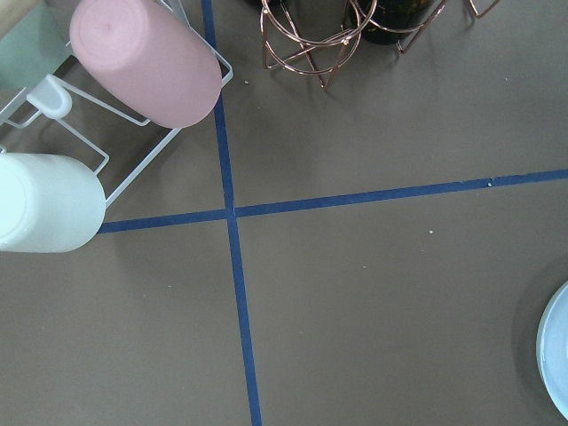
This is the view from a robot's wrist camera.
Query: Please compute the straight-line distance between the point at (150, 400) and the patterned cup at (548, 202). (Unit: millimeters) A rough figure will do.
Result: No patterned cup in view, so I can't say.
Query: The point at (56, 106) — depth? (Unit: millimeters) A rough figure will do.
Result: Roughly 243 mm from the viewpoint.
